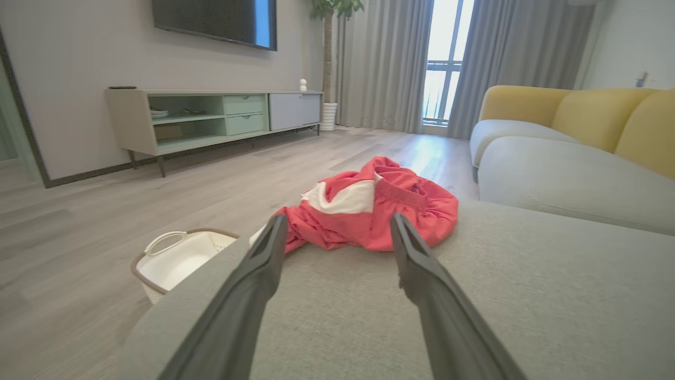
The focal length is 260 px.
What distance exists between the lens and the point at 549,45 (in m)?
2.81

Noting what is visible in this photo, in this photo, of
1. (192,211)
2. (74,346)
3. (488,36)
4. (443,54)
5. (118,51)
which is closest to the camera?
(74,346)

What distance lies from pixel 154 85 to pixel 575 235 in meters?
2.28

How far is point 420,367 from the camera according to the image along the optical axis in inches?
7.55

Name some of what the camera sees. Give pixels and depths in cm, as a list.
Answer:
- red garment (369,211): 29.4 cm
- TV cabinet (211,119): 194.6 cm

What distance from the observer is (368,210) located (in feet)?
0.96

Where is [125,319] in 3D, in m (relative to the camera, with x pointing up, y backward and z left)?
(-0.311, -0.657, 0.559)

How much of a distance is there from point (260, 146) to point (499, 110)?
2350 millimetres

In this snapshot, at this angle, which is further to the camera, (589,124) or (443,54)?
(443,54)

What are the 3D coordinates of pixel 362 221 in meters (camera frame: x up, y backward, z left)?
(-0.022, -0.286, -0.027)

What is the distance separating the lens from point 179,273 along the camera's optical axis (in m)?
0.71

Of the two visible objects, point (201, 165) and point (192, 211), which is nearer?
point (192, 211)

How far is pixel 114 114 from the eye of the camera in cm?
153.8

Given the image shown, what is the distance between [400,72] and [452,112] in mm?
915

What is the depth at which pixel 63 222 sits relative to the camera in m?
1.06

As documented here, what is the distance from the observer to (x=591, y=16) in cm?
256.7

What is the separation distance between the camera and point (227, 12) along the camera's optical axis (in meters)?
1.99

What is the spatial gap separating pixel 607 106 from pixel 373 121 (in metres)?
2.81
